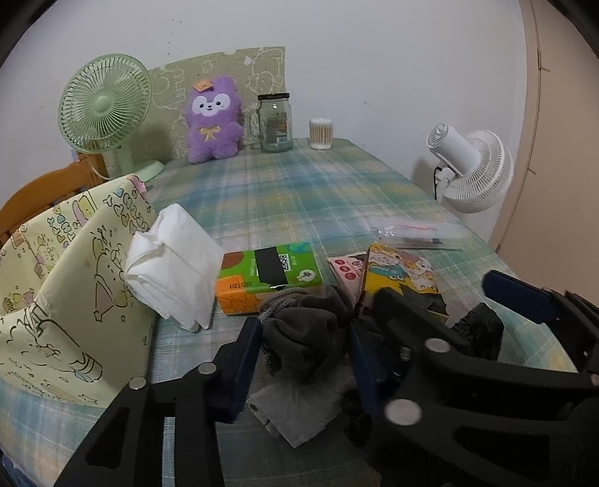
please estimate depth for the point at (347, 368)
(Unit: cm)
11.5 centimetres.

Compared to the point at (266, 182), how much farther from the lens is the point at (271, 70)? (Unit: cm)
About 13.2 centimetres further away.

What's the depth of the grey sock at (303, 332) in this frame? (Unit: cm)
10.3 centimetres or so.

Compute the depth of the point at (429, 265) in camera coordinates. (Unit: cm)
About 15.0 centimetres.

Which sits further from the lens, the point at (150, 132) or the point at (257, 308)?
The point at (150, 132) lies farther out.

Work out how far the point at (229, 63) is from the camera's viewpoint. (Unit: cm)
Maybe 46.9 centimetres.

